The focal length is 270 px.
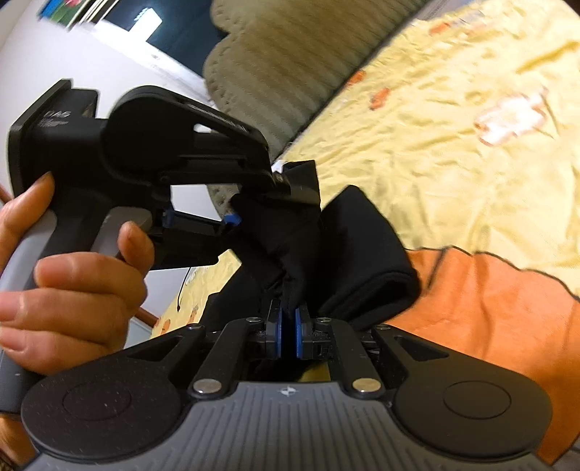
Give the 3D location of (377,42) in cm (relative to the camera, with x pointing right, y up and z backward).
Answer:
(40.8, 96.9, -98.2)

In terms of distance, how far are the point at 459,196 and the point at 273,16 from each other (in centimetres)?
126.4

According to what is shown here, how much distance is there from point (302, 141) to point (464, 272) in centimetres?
65.4

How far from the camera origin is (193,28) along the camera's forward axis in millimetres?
958

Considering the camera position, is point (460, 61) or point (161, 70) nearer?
point (460, 61)

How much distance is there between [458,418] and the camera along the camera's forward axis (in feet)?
0.13

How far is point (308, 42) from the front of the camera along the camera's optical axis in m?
0.96

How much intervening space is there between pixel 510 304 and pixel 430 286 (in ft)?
0.16

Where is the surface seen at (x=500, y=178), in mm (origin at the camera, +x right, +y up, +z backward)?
(121, 39, -119)

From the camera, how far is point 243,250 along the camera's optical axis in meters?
0.18

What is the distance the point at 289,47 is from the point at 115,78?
2.889ft

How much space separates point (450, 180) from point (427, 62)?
27.4cm

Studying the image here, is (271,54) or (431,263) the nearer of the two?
(431,263)

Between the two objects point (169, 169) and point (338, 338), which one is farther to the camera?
point (169, 169)

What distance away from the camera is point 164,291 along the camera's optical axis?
132.2cm

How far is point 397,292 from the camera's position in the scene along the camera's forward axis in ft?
0.45

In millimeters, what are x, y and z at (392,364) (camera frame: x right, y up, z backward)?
(29, -35, -69)

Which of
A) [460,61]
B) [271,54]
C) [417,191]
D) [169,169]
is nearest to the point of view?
[169,169]

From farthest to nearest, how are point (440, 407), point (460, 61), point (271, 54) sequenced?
1. point (271, 54)
2. point (460, 61)
3. point (440, 407)

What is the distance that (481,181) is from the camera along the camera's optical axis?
0.13 meters

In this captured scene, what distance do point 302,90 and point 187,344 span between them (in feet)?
3.95

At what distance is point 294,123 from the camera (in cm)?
110.2

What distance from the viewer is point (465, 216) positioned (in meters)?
0.13
